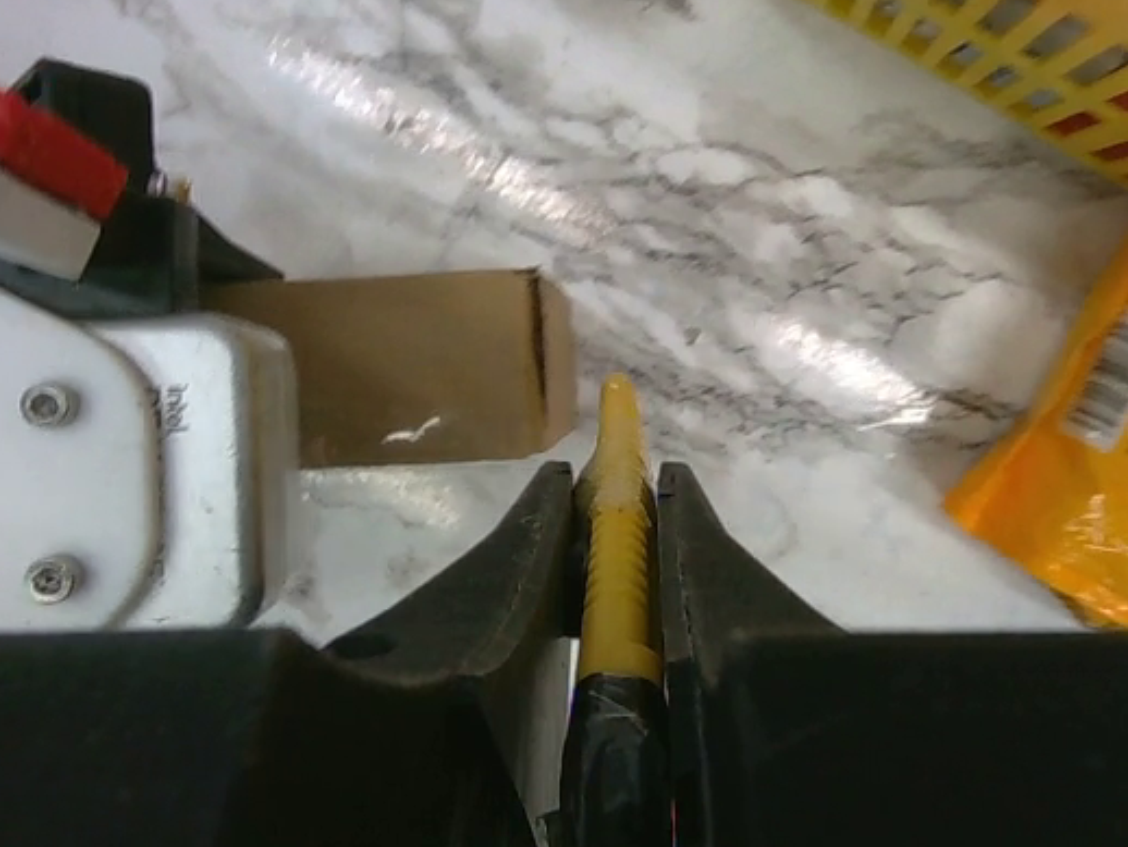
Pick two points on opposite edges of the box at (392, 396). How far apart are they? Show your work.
True span ≈ 4.9 cm
Endpoints: (387, 280), (396, 462)
Span in pixels = √((396 - 387)² + (462 - 280)²) = 182 px
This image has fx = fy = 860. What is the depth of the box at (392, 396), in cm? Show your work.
Distance = focal length × true span / span in pixels = 860 × 4.9 / 182 = 23.2 cm
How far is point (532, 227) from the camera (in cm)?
32.3
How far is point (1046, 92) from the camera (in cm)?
25.8
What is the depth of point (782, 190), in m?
0.323
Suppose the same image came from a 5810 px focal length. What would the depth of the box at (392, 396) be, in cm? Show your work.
Distance = focal length × true span / span in pixels = 5810 × 4.9 / 182 = 156.4 cm
